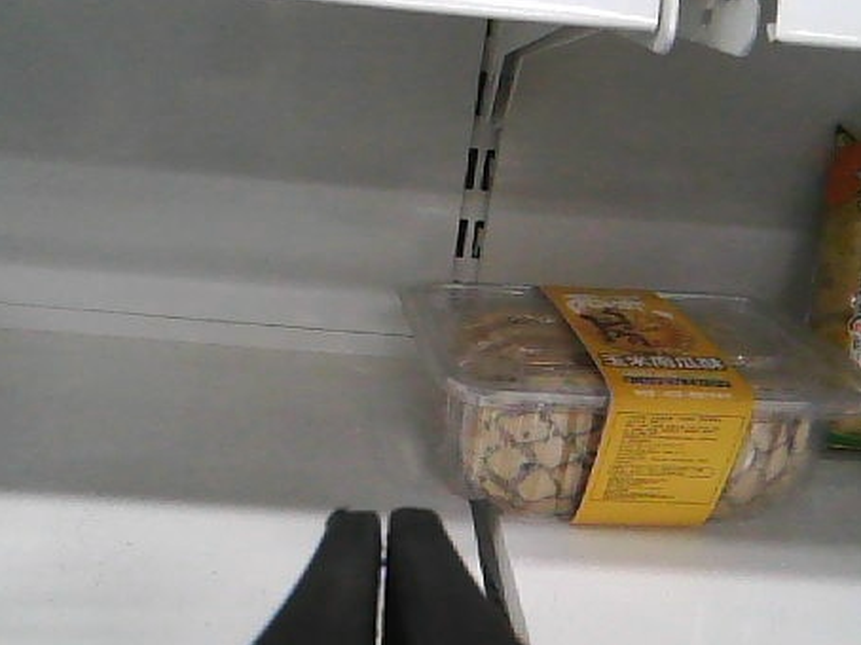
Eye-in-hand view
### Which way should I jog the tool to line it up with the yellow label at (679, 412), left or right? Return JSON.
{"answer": "right"}

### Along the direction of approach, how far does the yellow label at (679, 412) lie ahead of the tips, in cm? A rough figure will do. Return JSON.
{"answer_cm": 32}

